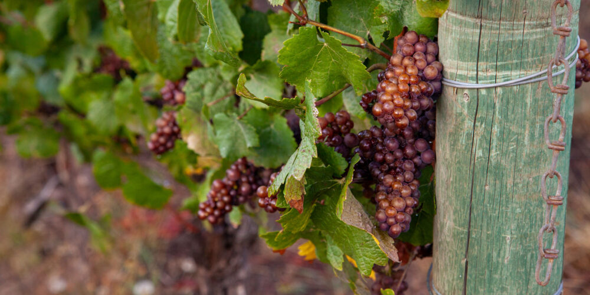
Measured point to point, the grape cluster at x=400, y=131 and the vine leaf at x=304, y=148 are 0.10 m apart.
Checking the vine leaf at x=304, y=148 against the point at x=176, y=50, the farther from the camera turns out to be the point at x=176, y=50.
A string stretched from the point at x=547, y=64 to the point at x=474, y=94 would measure 0.07 m.
